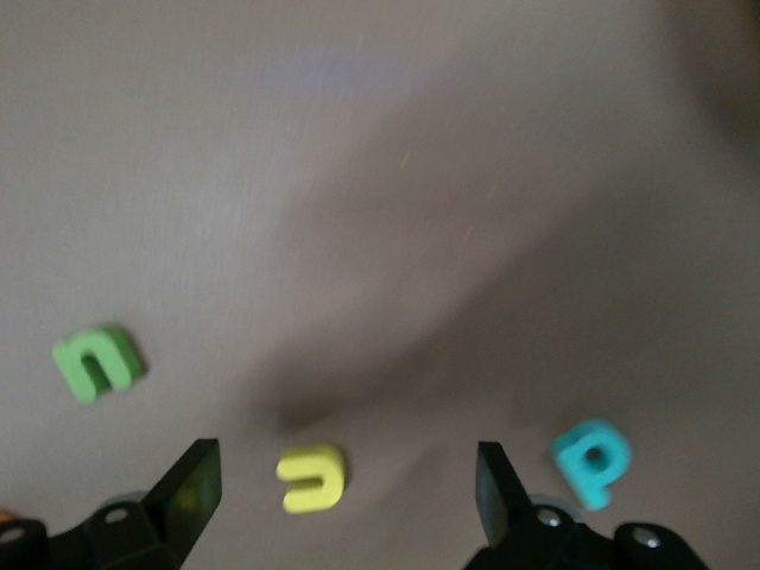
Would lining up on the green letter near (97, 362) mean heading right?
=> No.
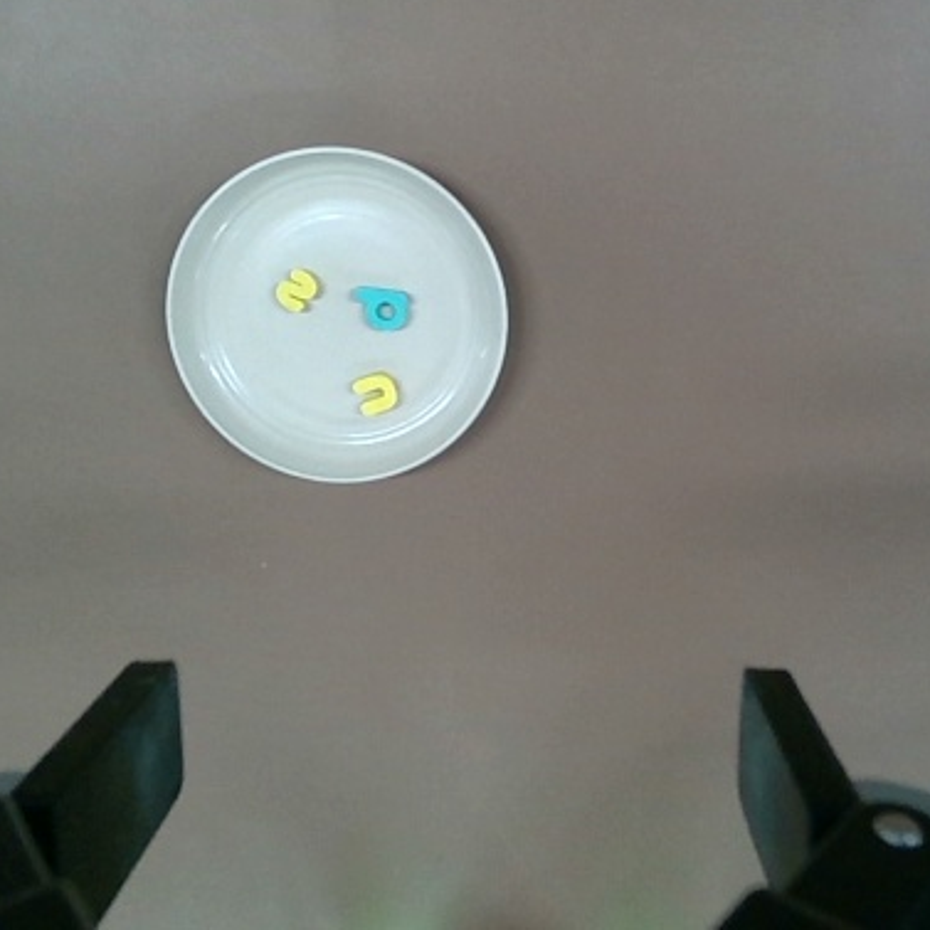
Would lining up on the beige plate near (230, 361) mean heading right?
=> No.
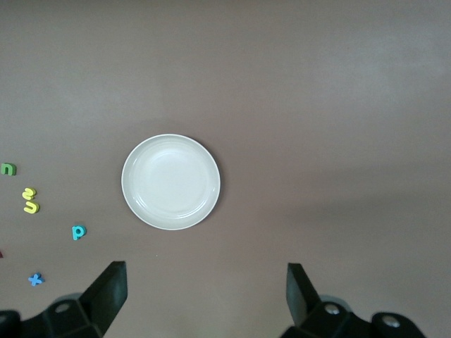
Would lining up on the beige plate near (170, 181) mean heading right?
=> No.
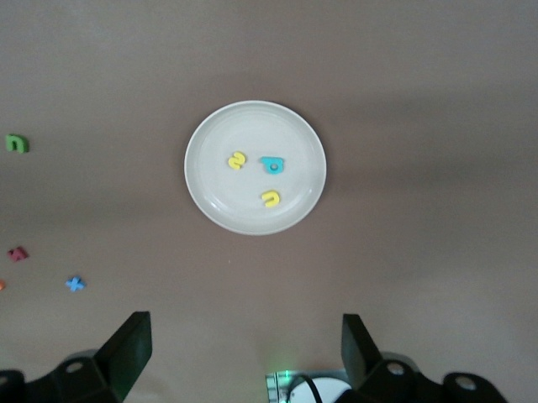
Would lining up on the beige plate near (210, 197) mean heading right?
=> No.
